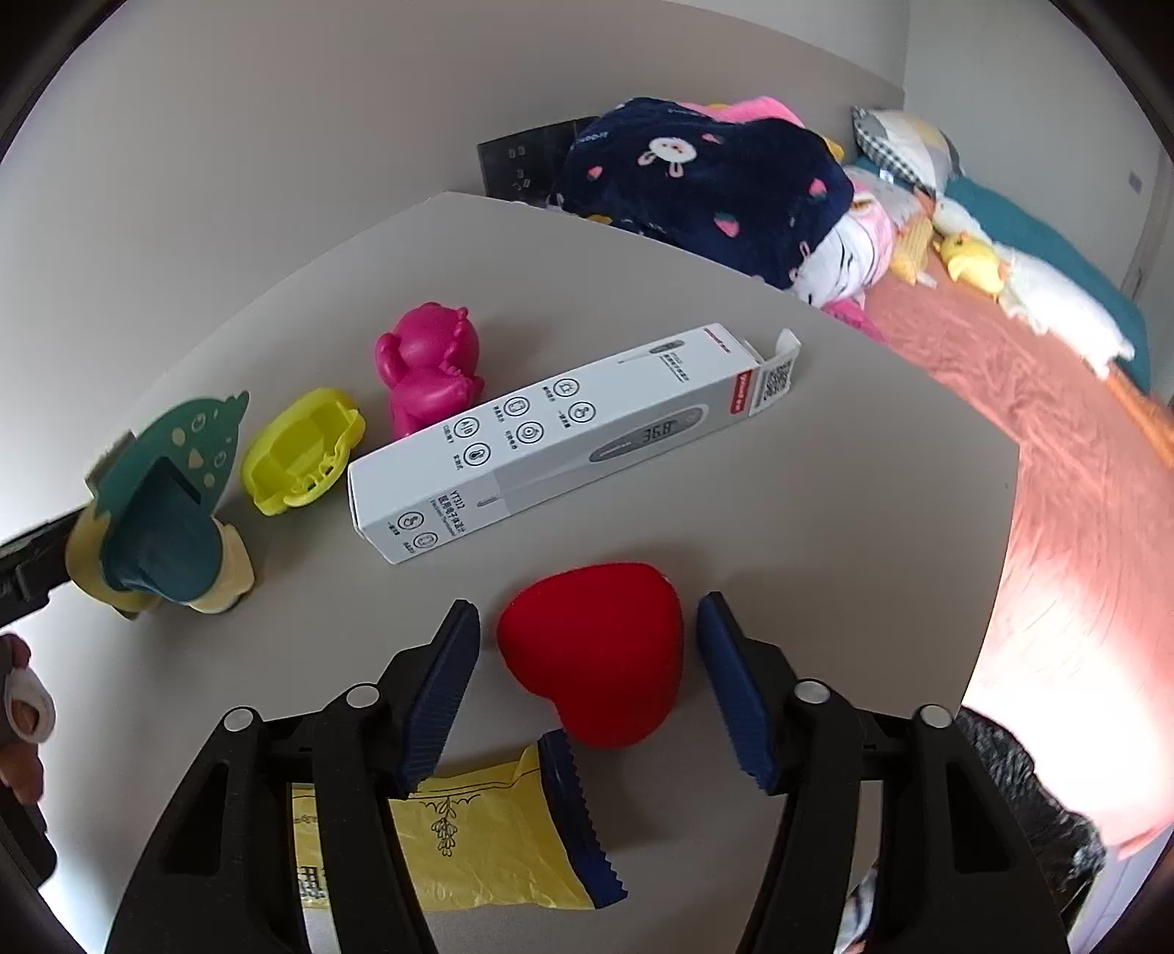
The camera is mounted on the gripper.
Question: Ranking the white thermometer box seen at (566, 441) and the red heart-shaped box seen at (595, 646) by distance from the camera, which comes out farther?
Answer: white thermometer box

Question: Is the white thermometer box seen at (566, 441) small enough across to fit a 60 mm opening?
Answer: yes

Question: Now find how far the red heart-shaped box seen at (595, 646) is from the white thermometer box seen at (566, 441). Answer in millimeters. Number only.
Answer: 59

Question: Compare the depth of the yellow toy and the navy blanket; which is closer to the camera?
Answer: yellow toy

